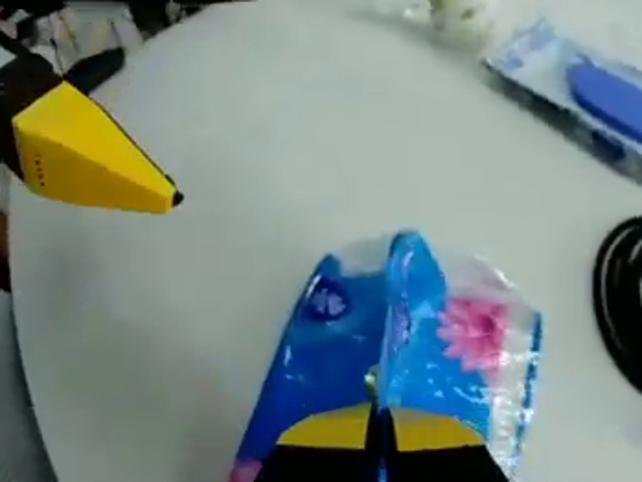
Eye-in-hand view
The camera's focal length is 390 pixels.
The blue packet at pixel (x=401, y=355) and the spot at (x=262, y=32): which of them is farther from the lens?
The spot at (x=262, y=32) is farther.
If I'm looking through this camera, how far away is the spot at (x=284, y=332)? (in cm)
The spot at (x=284, y=332) sits about 16.5cm away.
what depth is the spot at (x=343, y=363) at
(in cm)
Maybe 14.2cm.
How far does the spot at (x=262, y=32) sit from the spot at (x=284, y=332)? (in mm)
326mm
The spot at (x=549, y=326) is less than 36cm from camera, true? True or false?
true
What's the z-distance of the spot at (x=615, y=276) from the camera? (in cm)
It's 14.3cm away.
